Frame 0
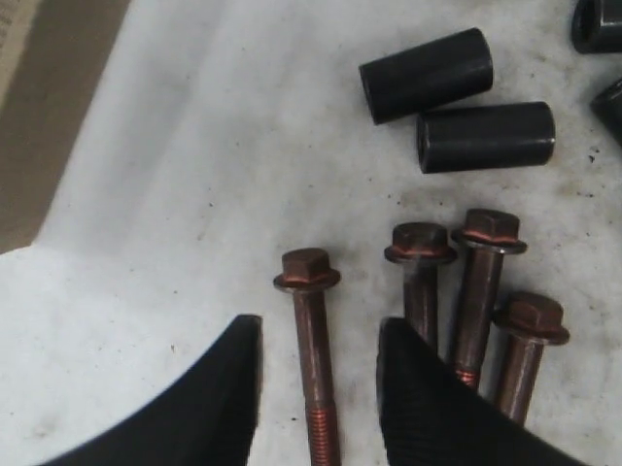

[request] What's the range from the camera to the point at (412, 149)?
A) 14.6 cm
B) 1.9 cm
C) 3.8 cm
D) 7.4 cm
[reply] A)
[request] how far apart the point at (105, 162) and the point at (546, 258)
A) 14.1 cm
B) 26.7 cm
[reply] A)
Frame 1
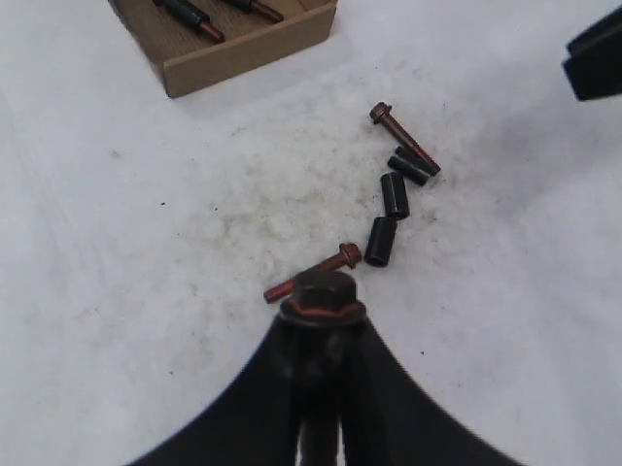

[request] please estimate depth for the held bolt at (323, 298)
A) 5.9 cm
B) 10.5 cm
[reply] B)
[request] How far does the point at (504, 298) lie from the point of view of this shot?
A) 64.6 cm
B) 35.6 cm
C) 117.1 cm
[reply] B)
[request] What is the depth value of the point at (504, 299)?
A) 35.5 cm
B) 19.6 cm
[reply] A)
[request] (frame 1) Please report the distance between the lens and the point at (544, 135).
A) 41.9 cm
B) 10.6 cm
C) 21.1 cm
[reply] A)
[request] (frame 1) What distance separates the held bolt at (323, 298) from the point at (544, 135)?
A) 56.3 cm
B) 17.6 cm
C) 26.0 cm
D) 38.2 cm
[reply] D)
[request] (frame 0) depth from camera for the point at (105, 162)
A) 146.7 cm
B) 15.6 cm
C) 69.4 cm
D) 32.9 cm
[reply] B)
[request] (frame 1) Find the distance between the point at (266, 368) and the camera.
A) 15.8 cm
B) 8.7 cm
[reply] B)
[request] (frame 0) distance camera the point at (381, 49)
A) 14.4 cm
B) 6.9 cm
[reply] A)
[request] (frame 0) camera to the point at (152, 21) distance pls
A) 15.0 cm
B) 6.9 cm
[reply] A)
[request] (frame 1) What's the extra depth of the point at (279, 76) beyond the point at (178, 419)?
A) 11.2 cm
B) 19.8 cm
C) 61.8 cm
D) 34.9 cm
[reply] A)
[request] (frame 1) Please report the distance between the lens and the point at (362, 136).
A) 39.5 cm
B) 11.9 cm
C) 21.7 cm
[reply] A)
